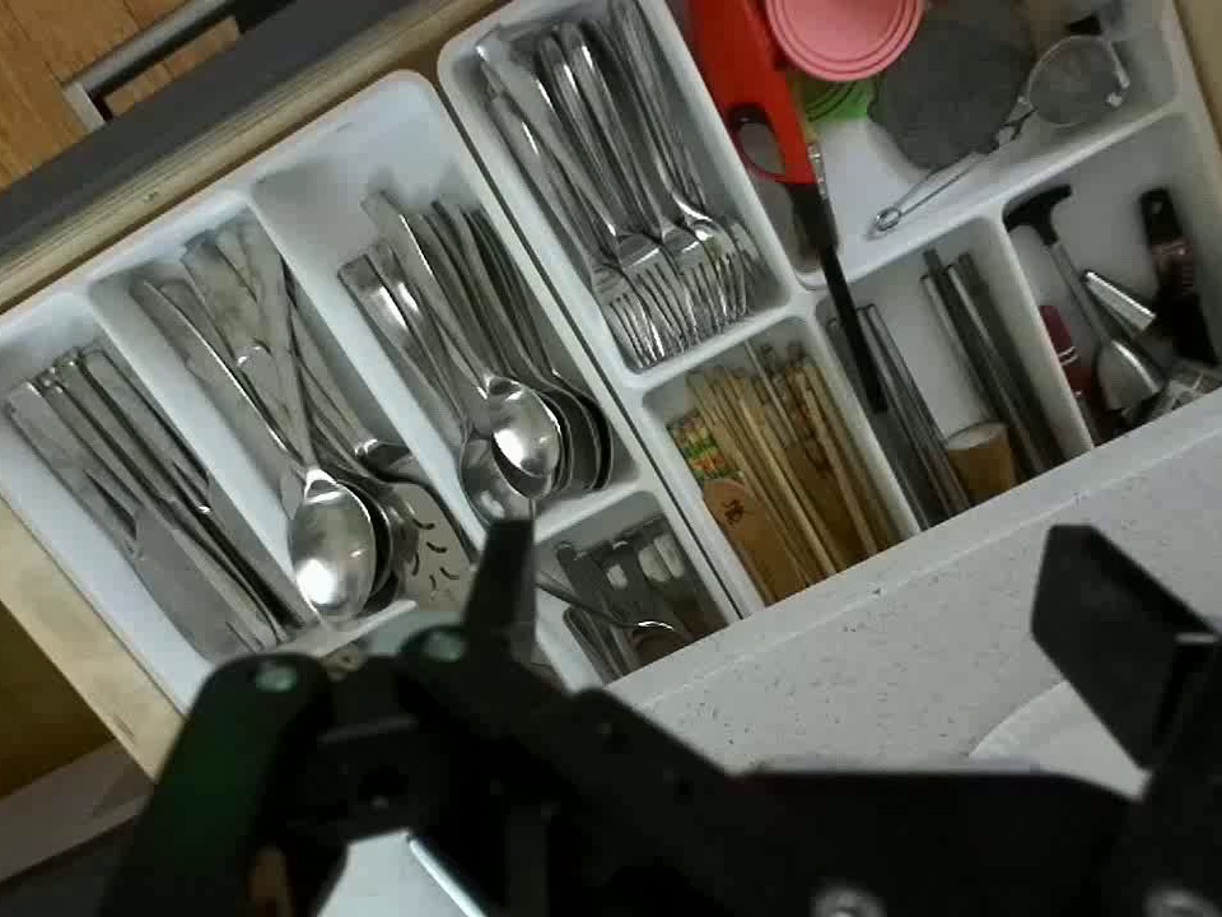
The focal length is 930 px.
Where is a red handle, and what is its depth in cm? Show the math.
Pixel: (735, 49)
Edge pixels: (716, 107), (786, 79)
Span in pixels = sqrt((786 - 716)^2 + (107 - 79)^2) = 75 px
True span: about 4.0 cm
Depth = focal length * true span / span in pixels = 930 * 4.0 / 75 = 49.6 cm
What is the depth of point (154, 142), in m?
0.457
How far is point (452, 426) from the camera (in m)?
0.606
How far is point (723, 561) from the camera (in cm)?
61.6
